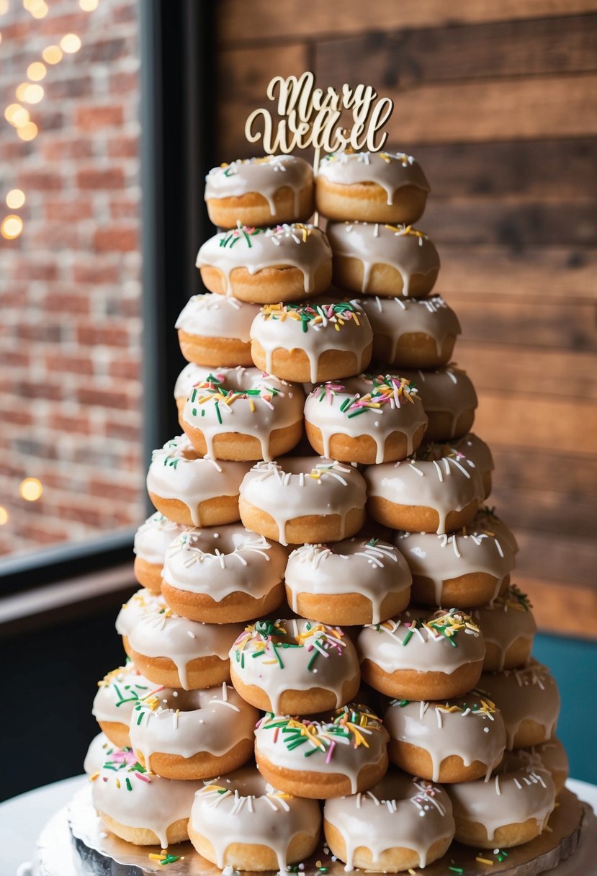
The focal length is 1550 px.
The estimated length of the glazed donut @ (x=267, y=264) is 9.2 cm.
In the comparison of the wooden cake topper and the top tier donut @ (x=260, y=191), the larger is the wooden cake topper.
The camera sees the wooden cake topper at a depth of 113.5 cm.
